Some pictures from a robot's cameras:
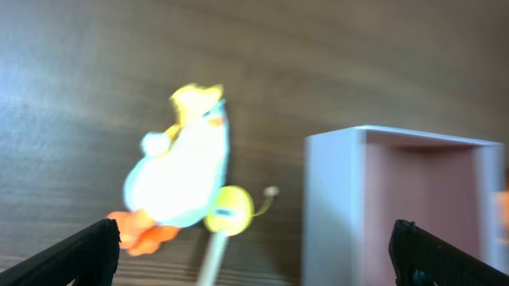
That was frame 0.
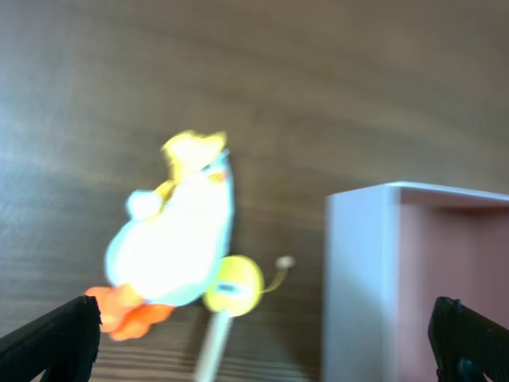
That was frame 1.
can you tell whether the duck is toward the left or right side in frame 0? Left
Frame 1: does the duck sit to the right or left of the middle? Left
